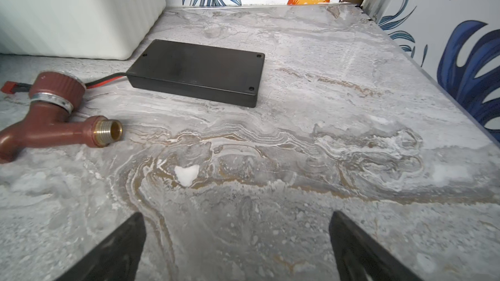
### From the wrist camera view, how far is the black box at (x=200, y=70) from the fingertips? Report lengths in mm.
154 millimeters.

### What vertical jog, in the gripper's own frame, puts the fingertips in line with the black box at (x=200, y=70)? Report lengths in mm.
37 millimeters up.

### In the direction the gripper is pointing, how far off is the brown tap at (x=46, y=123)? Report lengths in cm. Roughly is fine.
8 centimeters.

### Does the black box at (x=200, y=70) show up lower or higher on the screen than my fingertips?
Higher.

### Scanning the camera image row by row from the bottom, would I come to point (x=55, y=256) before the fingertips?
Yes.

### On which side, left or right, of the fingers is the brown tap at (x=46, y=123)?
Left.

